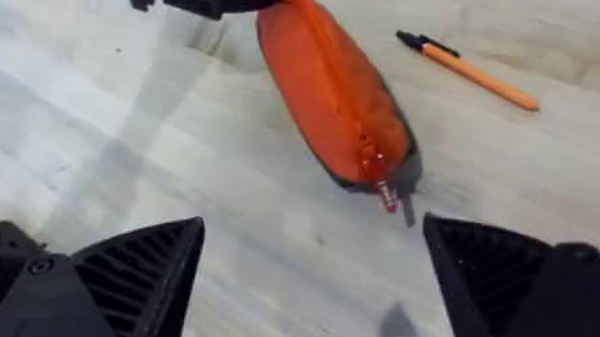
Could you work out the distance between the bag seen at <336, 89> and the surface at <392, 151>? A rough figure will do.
0.06 meters or so.
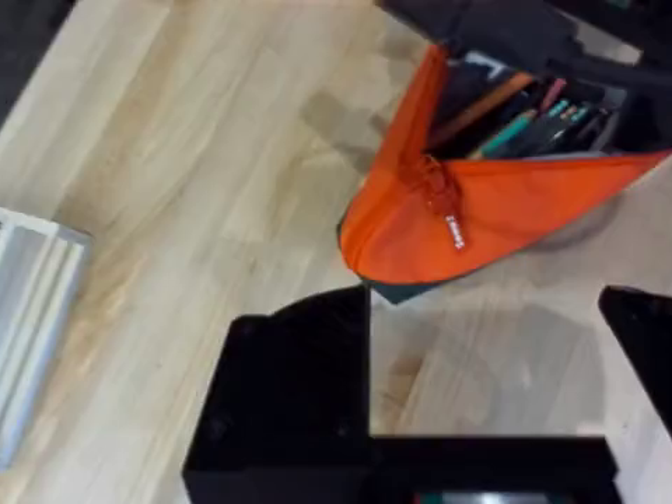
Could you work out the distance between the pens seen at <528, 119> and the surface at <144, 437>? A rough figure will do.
0.36 meters or so.
